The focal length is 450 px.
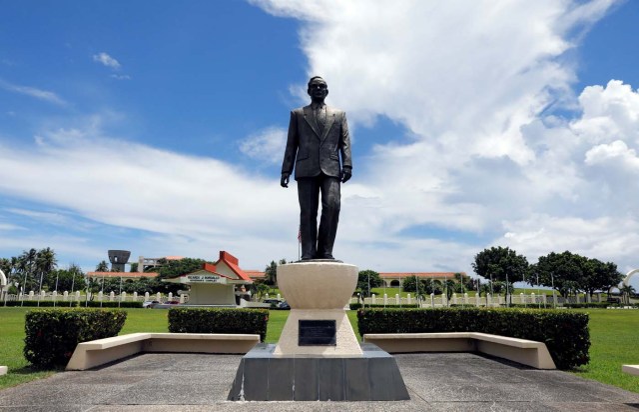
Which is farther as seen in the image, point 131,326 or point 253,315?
point 131,326

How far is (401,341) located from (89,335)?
24.1ft

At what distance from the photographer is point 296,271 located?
6688mm

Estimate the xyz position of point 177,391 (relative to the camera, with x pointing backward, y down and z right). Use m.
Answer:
(-6.33, 2.63, -2.02)

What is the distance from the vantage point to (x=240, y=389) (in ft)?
18.5

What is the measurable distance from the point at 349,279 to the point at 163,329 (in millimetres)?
13371

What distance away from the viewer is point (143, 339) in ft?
34.9

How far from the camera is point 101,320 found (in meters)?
9.48

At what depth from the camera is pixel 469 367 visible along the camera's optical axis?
345 inches

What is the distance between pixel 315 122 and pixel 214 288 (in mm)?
41410

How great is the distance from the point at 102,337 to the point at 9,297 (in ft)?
214

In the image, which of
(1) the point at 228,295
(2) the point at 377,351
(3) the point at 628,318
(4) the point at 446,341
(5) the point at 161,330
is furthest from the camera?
(1) the point at 228,295

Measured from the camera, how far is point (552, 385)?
700cm

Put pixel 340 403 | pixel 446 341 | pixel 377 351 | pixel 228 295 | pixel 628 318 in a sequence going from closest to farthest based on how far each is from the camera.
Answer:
pixel 340 403 < pixel 377 351 < pixel 446 341 < pixel 628 318 < pixel 228 295

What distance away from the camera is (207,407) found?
532cm

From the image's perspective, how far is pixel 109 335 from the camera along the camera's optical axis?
10.0m

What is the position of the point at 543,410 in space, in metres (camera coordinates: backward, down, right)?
(-5.31, 2.43, 2.67)

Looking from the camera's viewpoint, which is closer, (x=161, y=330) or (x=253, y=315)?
(x=253, y=315)

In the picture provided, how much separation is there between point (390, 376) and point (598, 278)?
85.6 meters

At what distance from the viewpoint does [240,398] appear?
5.59m

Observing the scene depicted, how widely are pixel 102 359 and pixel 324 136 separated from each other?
6.26m

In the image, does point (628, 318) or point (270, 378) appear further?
point (628, 318)

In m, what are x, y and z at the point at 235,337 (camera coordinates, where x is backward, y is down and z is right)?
(-10.95, 3.22, -2.07)
